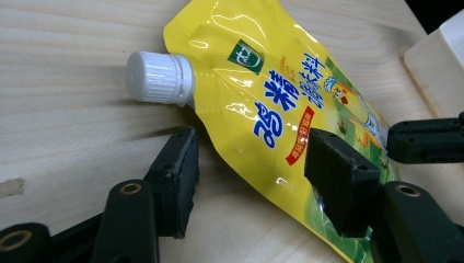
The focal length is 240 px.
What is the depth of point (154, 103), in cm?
12.0
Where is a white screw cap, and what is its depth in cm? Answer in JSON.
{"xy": [159, 77], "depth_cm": 9.9}
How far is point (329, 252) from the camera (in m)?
0.139
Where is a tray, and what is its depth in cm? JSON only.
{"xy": [438, 66], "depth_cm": 29.5}
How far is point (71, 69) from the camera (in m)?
0.106
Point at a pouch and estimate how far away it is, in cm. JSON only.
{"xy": [263, 99], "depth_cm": 11.3}
